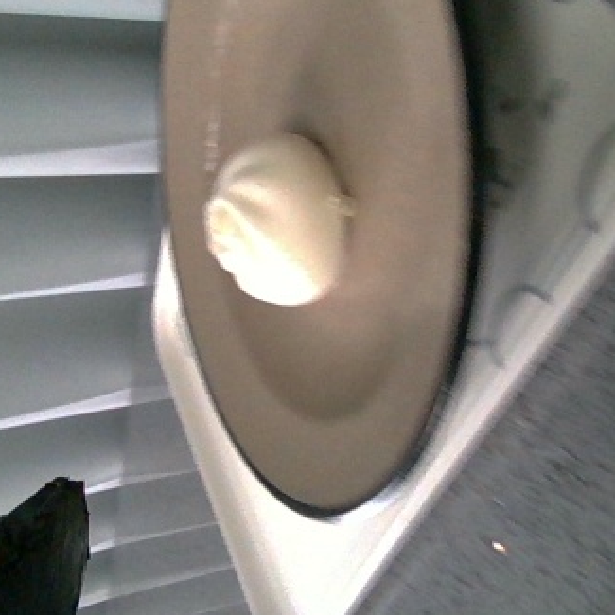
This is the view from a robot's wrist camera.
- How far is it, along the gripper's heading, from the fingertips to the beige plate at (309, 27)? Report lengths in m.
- Estimated 0.193 m.
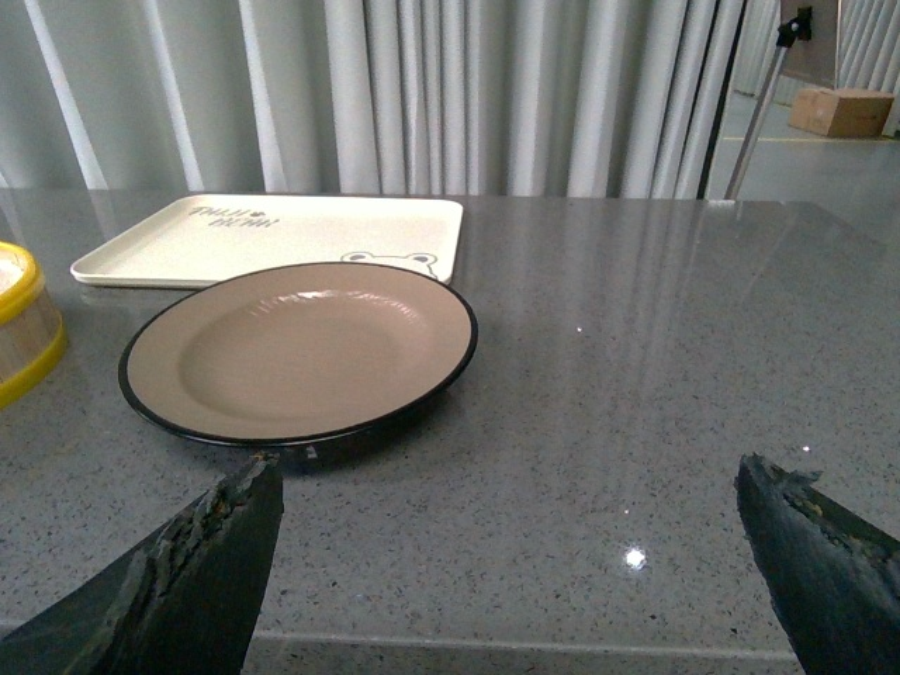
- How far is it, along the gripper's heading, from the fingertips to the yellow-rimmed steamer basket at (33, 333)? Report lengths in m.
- Estimated 0.269 m.
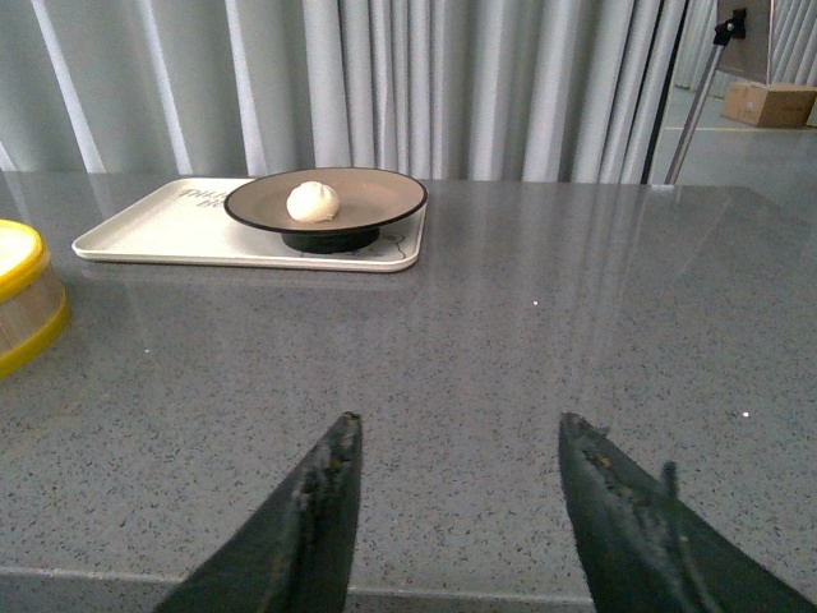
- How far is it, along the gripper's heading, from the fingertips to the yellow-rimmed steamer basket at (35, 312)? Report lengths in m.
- Estimated 0.261 m.
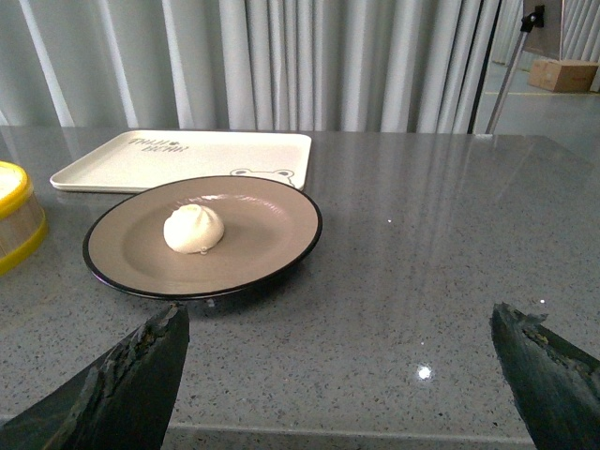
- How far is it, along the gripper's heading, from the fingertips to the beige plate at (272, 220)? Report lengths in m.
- Estimated 0.284 m.
